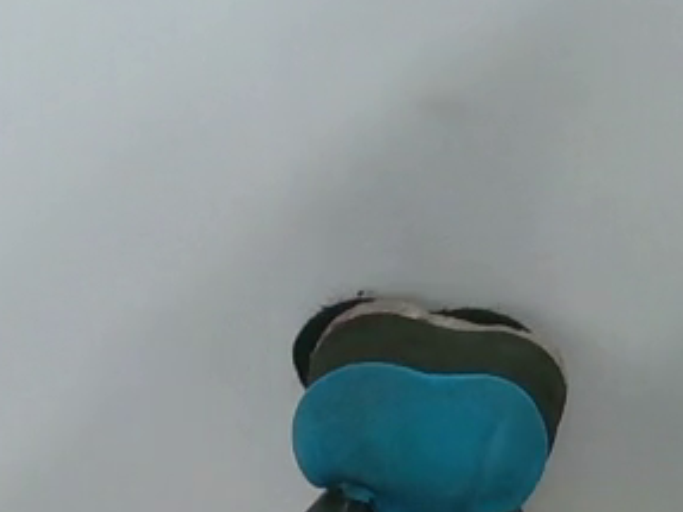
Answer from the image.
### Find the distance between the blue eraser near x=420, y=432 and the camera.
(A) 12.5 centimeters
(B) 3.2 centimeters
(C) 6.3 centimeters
(A) 12.5 centimeters

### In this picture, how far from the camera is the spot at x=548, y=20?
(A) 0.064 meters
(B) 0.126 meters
(B) 0.126 meters

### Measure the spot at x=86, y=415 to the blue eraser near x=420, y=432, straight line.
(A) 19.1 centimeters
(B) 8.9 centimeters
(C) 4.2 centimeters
(B) 8.9 centimeters

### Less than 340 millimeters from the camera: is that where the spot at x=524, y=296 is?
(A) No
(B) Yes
(B) Yes

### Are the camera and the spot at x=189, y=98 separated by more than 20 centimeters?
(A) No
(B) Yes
(A) No

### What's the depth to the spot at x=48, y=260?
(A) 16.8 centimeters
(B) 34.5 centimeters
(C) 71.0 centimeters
(A) 16.8 centimeters

